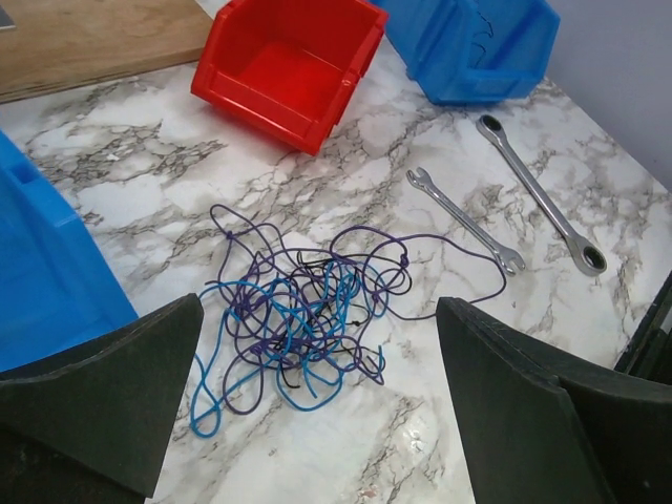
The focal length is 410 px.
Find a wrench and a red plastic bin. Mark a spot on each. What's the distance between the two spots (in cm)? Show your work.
Wrench: pixel (505, 256), depth ≈ 40.9 cm
Red plastic bin: pixel (284, 63), depth ≈ 43.9 cm
Offset in the image plane ≈ 30.6 cm
Depth offset = 43.9 - 40.9 = 3.0 cm
Straight-line distance = √(offset in the image plane² + depth offset²) = √(30.6² + 3.0²) = 30.7 cm
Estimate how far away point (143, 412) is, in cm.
10.2
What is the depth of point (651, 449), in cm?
5.3
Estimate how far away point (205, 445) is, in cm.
24.4
